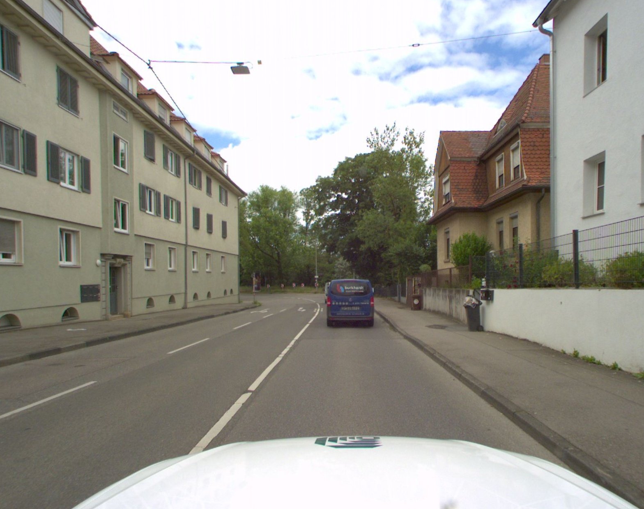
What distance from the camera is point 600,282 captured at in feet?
24.3

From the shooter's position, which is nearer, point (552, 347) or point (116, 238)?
point (552, 347)

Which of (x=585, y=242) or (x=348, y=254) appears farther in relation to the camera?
(x=348, y=254)

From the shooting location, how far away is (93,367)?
8.05 m

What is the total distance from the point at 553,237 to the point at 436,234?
56.2 feet

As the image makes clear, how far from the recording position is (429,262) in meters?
27.5

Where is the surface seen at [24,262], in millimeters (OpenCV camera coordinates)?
(-9754, 308, 13711)

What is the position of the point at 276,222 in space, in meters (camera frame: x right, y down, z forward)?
(-7.61, -5.19, 69.67)

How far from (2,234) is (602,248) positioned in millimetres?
16911

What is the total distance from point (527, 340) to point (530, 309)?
755mm

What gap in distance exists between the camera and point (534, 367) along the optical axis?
6340 mm

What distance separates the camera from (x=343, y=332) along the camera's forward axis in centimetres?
1331

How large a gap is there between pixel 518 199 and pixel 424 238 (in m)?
12.7

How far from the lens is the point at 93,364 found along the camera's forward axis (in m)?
8.45

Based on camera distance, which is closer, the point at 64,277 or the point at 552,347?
the point at 552,347

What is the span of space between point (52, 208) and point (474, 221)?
1787 centimetres

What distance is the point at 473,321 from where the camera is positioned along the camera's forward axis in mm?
12312

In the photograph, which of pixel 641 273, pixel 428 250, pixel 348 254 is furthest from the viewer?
pixel 348 254

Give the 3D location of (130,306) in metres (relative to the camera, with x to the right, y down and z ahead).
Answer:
(-9.44, 2.61, 20.23)

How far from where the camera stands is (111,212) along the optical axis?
1842 cm

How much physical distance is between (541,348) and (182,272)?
23.0 m

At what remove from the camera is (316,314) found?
71.6ft

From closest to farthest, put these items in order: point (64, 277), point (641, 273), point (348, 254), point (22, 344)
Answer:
point (641, 273)
point (22, 344)
point (64, 277)
point (348, 254)
